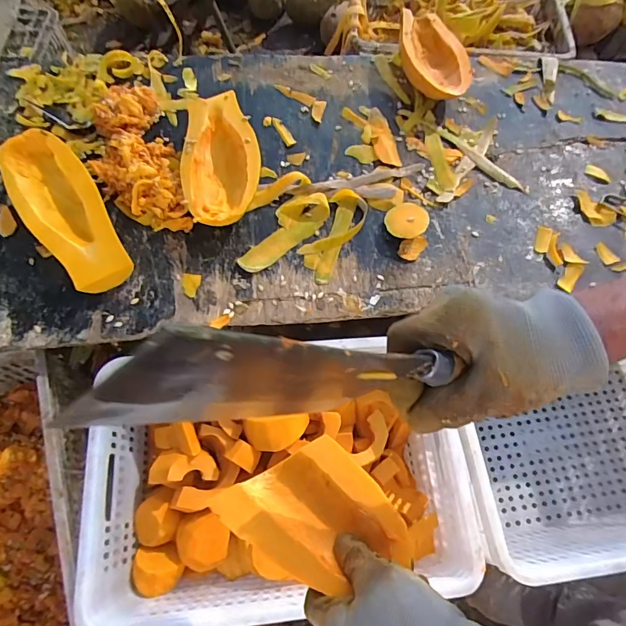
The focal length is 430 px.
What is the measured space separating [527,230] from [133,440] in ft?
2.576

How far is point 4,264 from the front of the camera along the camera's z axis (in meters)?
0.677

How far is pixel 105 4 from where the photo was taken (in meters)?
1.404

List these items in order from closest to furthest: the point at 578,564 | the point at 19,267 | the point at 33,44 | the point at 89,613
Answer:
the point at 89,613 < the point at 578,564 < the point at 19,267 < the point at 33,44

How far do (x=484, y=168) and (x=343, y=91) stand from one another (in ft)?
1.083

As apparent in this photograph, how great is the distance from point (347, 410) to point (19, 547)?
0.563 meters

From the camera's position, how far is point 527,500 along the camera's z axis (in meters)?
0.856

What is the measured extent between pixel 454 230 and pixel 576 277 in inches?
8.58

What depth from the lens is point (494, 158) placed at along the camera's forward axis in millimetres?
844

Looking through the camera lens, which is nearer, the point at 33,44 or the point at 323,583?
the point at 323,583

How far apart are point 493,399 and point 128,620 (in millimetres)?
574

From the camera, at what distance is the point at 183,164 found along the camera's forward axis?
0.706 meters

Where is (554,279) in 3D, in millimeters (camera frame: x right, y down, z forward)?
(413, -58, 728)

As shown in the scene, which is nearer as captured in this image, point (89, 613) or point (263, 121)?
point (89, 613)

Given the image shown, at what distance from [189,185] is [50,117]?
1.153 feet

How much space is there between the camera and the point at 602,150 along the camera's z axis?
2.894ft

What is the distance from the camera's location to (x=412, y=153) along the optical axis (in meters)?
0.829

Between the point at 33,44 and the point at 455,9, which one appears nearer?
the point at 33,44

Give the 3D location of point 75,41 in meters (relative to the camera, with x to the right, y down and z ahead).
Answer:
(-0.756, -0.863, 1.356)

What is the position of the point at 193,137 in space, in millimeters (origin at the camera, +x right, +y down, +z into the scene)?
(-214, -313, 758)

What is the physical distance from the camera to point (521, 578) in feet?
1.838

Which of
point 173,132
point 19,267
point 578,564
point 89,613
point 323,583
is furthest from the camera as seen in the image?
point 173,132

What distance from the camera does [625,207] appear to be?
80.6 cm
